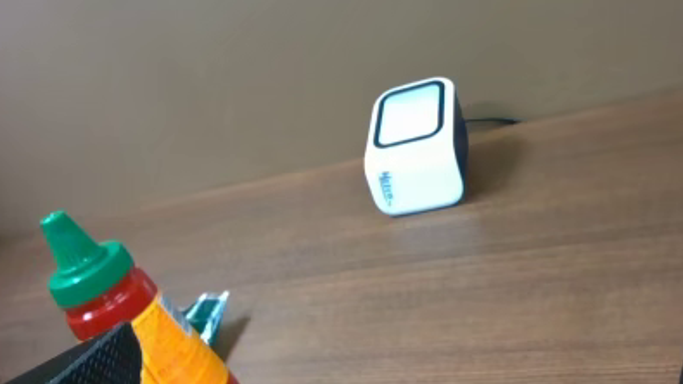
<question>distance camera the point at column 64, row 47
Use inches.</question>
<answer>30.5in</answer>
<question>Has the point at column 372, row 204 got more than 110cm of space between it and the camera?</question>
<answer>no</answer>
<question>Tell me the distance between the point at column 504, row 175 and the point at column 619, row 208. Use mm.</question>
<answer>133mm</answer>
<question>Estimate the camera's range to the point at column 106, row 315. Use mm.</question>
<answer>308mm</answer>
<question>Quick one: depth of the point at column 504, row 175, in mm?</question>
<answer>528mm</answer>
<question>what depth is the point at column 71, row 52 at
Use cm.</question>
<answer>77.7cm</answer>
